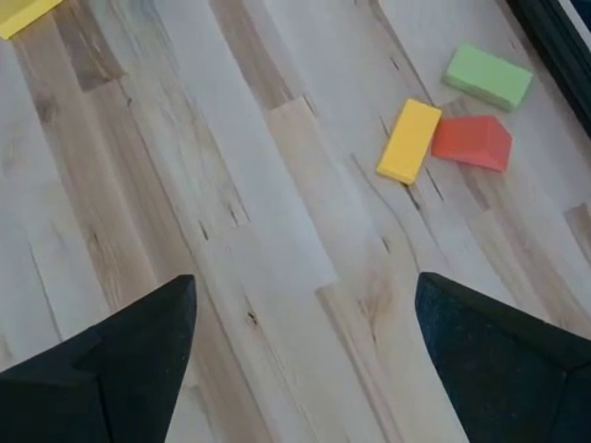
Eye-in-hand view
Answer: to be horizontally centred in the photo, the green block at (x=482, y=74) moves left.
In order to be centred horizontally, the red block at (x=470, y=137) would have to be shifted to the left.
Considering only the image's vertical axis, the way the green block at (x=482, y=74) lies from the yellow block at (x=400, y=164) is up.
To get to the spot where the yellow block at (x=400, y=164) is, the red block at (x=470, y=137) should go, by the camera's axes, 0.053 meters left, 0.020 meters down and 0.003 meters forward.
